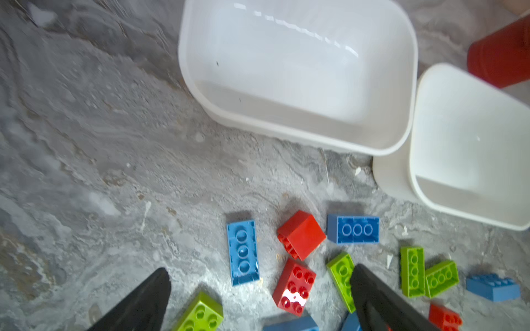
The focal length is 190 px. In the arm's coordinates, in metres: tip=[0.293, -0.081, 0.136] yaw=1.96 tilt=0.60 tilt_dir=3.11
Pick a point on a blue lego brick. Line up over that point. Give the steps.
Blue lego brick: pixel (241, 230)
Where the gripper would land: (232, 226)
Offset right in the picture ≈ 0.010 m
Offset up in the picture ≈ -0.004 m
Picture right, in the arm's axes = (cos(yaw), sin(yaw)) = (cos(1.96), sin(1.96)) = (-0.379, 0.925)
Picture up, in the arm's axes = (-sin(yaw), cos(yaw)) = (-0.925, -0.379)
Move = offset right * picture right + offset up * picture up = 0.010 * (-0.379, 0.925) + (-0.004) * (-0.925, -0.379) = (0.000, 0.011) m
Target = tip + move = (0.293, -0.081) + (0.000, 0.011) = (0.293, -0.070) m
Length of the move = sqrt(0.000^2 + 0.011^2) = 0.011 m
Lined up to begin with (within 0.02 m)? 0.011 < 0.02, so yes
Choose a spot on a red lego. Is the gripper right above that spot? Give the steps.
Red lego: pixel (301, 235)
Where the gripper would land: (232, 226)
Offset right in the picture ≈ 0.071 m
Offset up in the picture ≈ -0.009 m
Picture right, in the arm's axes = (cos(yaw), sin(yaw)) = (cos(1.96), sin(1.96)) = (-0.379, 0.925)
Picture up, in the arm's axes = (-sin(yaw), cos(yaw)) = (-0.925, -0.379)
Move = offset right * picture right + offset up * picture up = 0.071 * (-0.379, 0.925) + (-0.009) * (-0.925, -0.379) = (-0.019, 0.069) m
Target = tip + move = (0.293, -0.081) + (-0.019, 0.069) = (0.274, -0.012) m
Length of the move = sqrt((-0.019)^2 + 0.069^2) = 0.072 m
Lined up (within 0.02 m)? 0.072 >= 0.02, so no
